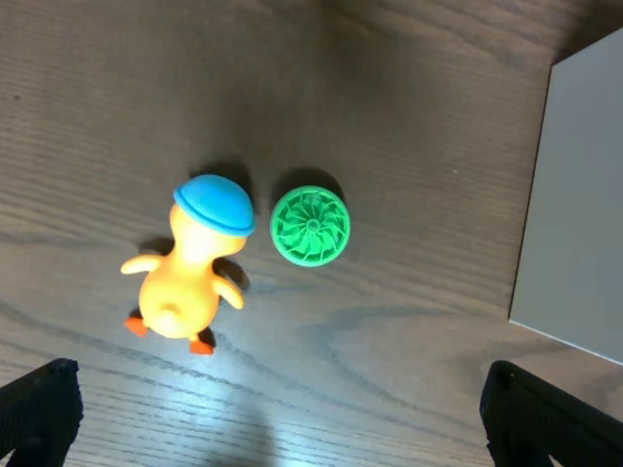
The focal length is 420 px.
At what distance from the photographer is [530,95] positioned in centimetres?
31.4

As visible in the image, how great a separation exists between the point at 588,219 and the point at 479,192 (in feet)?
0.234

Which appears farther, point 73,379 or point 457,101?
point 457,101

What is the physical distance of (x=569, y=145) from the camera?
28.5 cm

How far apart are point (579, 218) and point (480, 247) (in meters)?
0.064

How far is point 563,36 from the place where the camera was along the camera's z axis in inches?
12.44

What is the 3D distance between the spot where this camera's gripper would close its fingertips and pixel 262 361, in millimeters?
209

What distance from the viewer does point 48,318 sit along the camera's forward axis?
10.85 inches

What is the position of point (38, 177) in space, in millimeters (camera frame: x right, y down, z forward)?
(-188, -39, 273)

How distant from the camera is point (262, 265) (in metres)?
0.293

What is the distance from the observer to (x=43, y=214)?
0.274m

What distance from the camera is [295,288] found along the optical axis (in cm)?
29.6

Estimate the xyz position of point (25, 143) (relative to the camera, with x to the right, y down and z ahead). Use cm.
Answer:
(-19.6, -6.2, 27.2)

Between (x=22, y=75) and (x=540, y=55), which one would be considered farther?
(x=540, y=55)

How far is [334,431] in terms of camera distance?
302 mm

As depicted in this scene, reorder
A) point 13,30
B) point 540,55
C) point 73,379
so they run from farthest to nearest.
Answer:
point 540,55 → point 13,30 → point 73,379

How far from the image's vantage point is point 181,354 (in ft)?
0.943

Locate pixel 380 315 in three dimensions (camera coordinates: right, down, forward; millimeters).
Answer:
(48, 58, 304)

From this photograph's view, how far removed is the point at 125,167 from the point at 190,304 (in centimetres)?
10.9

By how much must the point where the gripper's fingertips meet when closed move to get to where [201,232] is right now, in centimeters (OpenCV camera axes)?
(-5.6, -3.4, 14.9)

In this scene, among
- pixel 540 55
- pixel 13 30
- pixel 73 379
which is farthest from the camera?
pixel 540 55

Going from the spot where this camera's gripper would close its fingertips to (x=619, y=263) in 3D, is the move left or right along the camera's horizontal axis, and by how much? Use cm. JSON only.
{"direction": "right", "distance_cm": 16.7}

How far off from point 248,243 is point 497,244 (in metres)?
0.178

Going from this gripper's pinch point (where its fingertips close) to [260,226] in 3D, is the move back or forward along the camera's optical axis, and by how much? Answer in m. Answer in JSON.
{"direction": "forward", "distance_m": 0.198}

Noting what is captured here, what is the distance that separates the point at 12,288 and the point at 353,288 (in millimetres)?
237

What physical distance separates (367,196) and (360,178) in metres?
0.014

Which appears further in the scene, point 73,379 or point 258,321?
point 258,321
